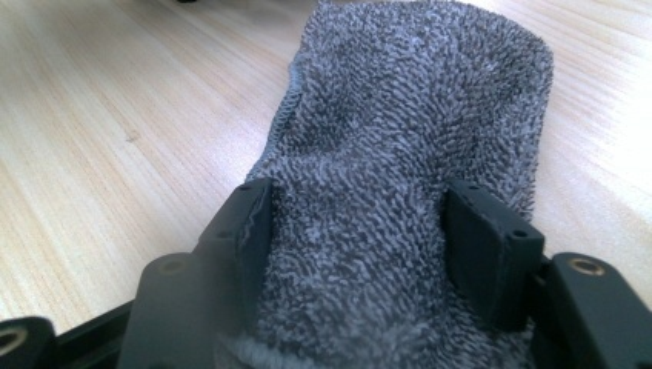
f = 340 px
Seen from the camera, which is farther off, the spot at (136, 192) or the spot at (532, 162)?

The spot at (136, 192)

Depth of the spot at (332, 157) from the viewer?

96 millimeters

In terms of depth, which comes first from the camera: the spot at (171, 117) or the spot at (525, 45)?

The spot at (525, 45)

Estimate the camera's range to the spot at (225, 60).

157 millimeters

how far is the spot at (532, 162) from the spot at (525, 45) in real life

41 millimeters

Camera distance of the spot at (637, 254)?

108 millimeters

Now find how far the spot at (332, 157) is from the spot at (637, 254).

104 millimeters

